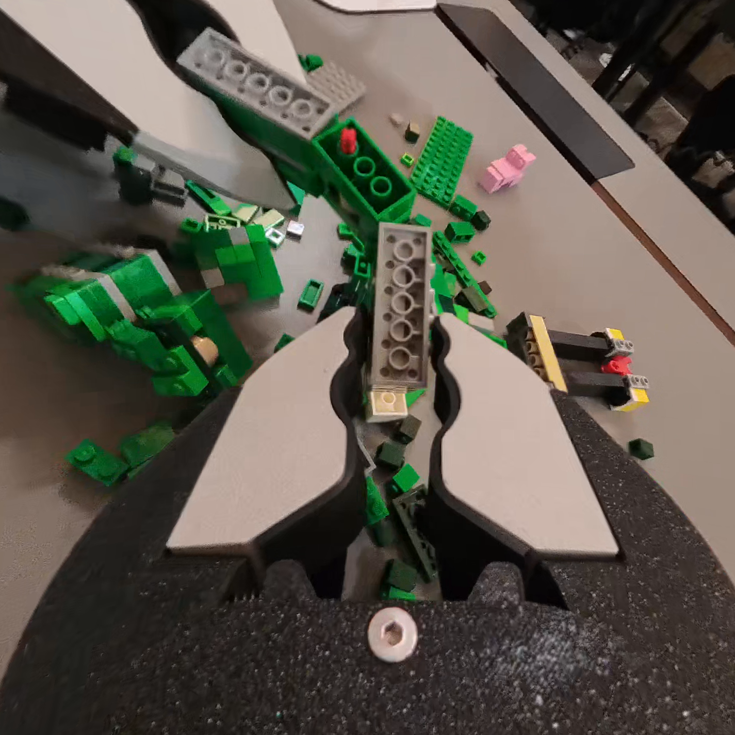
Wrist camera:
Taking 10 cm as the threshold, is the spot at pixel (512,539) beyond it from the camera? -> No
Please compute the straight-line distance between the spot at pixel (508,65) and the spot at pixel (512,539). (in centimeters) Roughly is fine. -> 50
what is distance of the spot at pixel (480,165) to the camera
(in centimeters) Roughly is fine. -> 31
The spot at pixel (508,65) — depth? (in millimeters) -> 406
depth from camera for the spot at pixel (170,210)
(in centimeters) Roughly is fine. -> 20
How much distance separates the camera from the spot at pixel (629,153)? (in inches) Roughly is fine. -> 16
